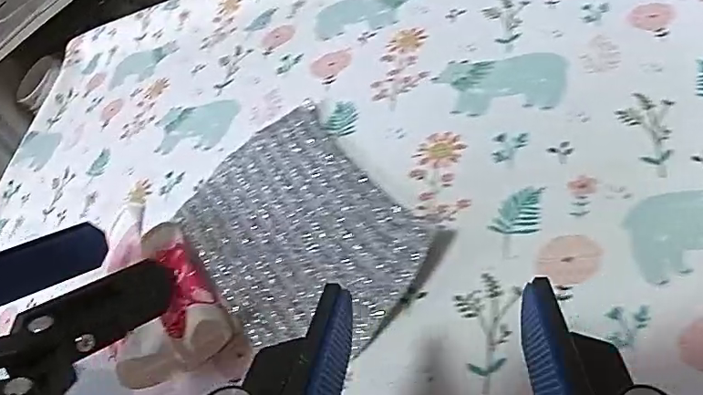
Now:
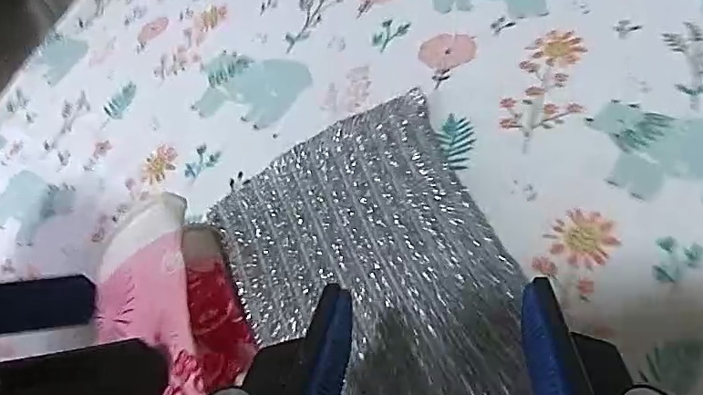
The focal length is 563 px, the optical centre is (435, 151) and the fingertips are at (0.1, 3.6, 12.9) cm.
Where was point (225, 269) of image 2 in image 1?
[190, 247]
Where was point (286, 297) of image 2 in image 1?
[237, 256]
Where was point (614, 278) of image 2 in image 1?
[465, 167]
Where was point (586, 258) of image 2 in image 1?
[444, 161]
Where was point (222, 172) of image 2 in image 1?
[187, 184]
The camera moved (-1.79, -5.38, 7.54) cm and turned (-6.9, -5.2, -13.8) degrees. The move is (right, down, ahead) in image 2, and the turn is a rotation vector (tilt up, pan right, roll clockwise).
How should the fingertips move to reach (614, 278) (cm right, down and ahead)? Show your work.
Same point in image 1: (465, 167)
Lens distortion: small
Without the rotation = (465, 167) rotated by (6.9, 5.2, 13.8) degrees = (520, 112)
Disparity in y = 112 - 278 = -166 px
Pixels from centre = 112 - 151 = -39 px
Depth = (focal length * move down - pixels from centre * move ahead) / disparity = (563 * (-5.38) - (-39) * 7.54) / (-166) = (-3028.94 - (-294.06)) / (-166) = -2734.88 / (-166) = 16.5 cm
Right of the camera ≈ 5.5 cm
Down from the camera ≈ 4.0 cm
From the fingertips = (right, down, depth) - fingertips = (5.5, 4.0, 16.5) - (0.1, 3.6, 12.9) = (5.4, 0.4, 3.6) cm
Between the fingers? no
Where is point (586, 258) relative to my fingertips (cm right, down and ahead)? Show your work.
Same point in image 1: (444, 161)
Lens distortion: small
Without the rotation = (444, 161) rotated by (6.9, 5.2, 13.8) degrees = (501, 102)
Disparity in y = 102 - 258 = -156 px
Pixels from centre = 102 - 151 = -49 px
Depth = (focal length * move down - pixels from centre * move ahead) / disparity = (563 * (-5.38) - (-49) * 7.54) / (-156) = (-3028.94 - (-369.46)) / (-156) = -2659.48 / (-156) = 17.0 cm
Right of the camera ≈ 4.8 cm
Down from the camera ≈ 3.4 cm
From the fingertips = (right, down, depth) - fingertips = (4.8, 3.4, 17.0) - (0.1, 3.6, 12.9) = (4.7, -0.2, 4.1) cm
Between the fingers? no
